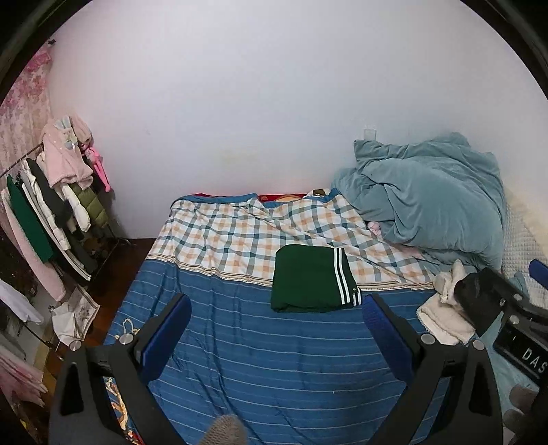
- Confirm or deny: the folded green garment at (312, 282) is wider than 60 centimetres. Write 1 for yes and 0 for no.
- 0
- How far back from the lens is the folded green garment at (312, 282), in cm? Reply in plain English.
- The folded green garment at (312, 282) sits 77.3 centimetres from the camera.
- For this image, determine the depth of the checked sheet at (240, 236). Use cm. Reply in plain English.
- From the viewpoint of this photo, the checked sheet at (240, 236) is 103.7 centimetres away.
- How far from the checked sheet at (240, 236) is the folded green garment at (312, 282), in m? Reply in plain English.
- The real-world distance between the folded green garment at (312, 282) and the checked sheet at (240, 236) is approximately 0.446 metres.
